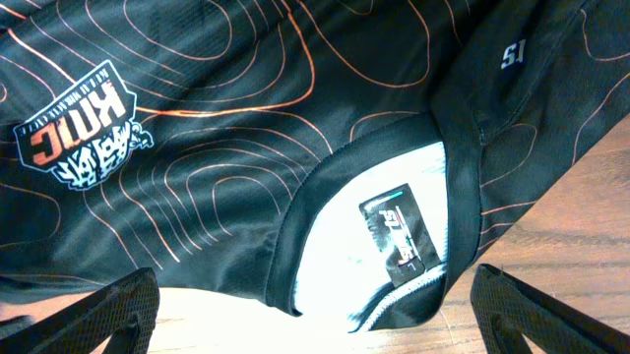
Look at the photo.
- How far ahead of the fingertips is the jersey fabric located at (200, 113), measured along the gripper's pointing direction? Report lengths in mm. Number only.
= 101
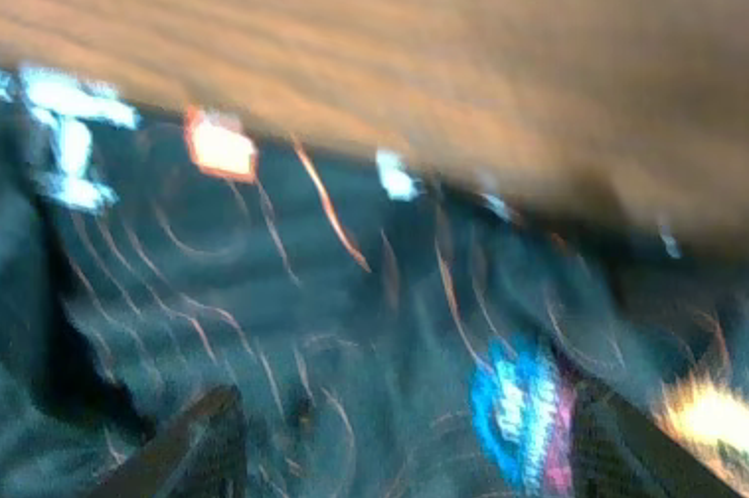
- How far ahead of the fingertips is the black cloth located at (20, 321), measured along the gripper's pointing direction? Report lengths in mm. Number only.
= 127
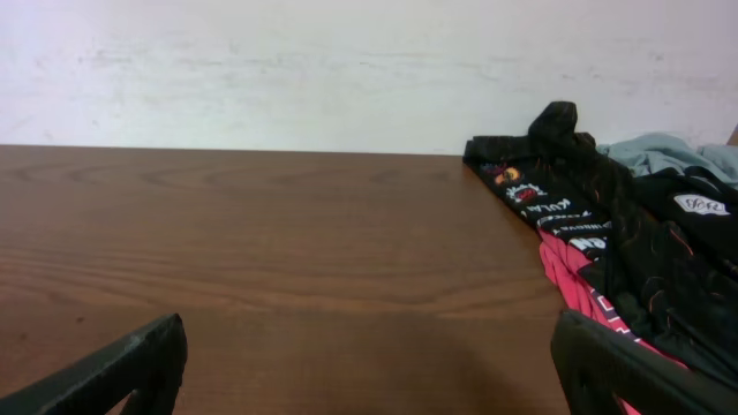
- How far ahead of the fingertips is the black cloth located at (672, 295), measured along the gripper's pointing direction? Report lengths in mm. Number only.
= 157
